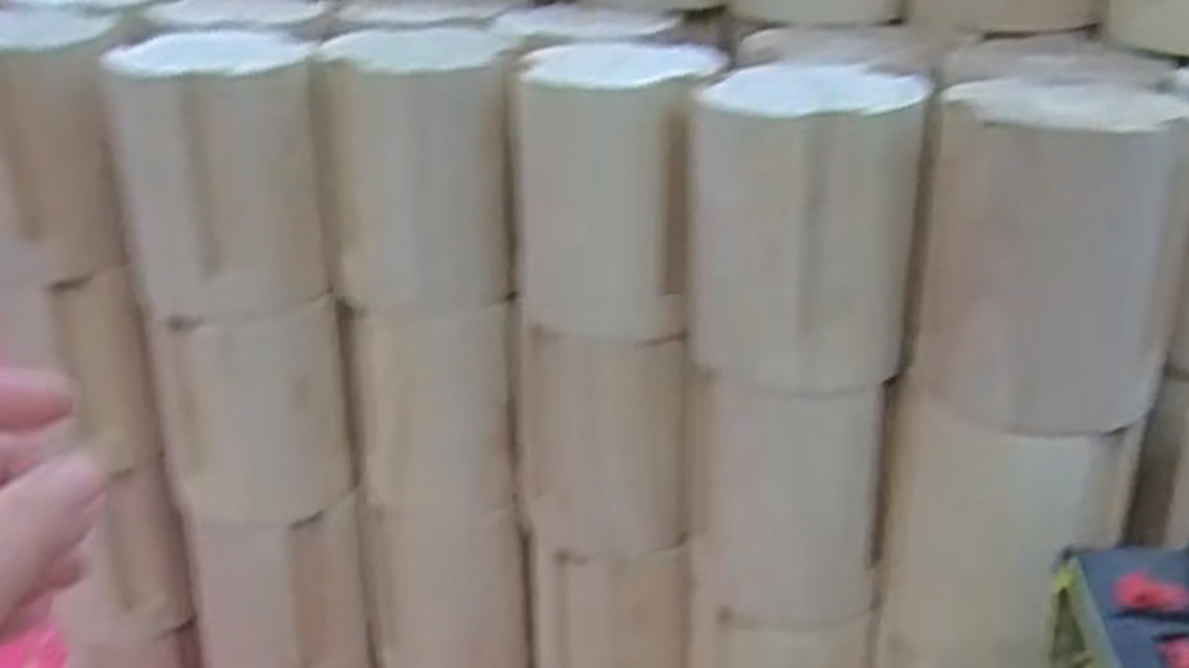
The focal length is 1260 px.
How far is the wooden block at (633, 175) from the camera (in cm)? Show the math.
Edge pixels: (620, 42), (620, 340)
Real size ~ 11.4 cm
Size in the image = 340 - 42 = 298 px
Depth = focal length * real size / size in the image = 1260 * 11.4 / 298 = 48.2 cm
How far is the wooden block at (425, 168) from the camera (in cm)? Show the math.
Edge pixels: (412, 29), (414, 311)
Real size ~ 11.5 cm
Size in the image = sqrt((414 - 412)**2 + (311 - 29)**2) = 282 px
Depth = focal length * real size / size in the image = 1260 * 11.5 / 282 = 51.4 cm
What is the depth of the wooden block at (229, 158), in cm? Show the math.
Edge pixels: (214, 31), (214, 318)
Real size ~ 11.5 cm
Size in the image = 318 - 31 = 287 px
Depth = focal length * real size / size in the image = 1260 * 11.5 / 287 = 50.5 cm
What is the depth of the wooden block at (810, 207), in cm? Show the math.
Edge pixels: (810, 64), (810, 391)
Real size ~ 11.5 cm
Size in the image = 391 - 64 = 327 px
Depth = focal length * real size / size in the image = 1260 * 11.5 / 327 = 44.3 cm
